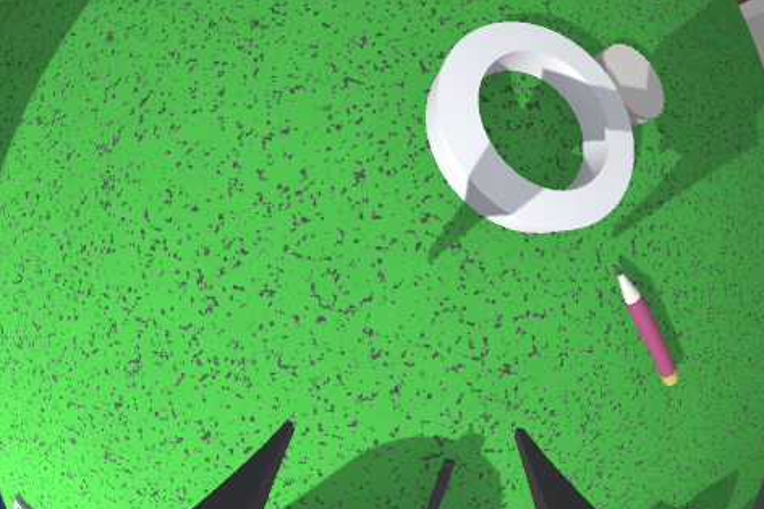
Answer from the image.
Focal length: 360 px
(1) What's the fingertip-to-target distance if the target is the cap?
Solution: About 23.4 cm from the cap.
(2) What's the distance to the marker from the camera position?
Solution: Roughly 19.1 cm.
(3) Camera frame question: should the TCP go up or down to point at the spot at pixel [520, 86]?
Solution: Move up in the image.
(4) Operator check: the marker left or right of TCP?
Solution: My answer: right.
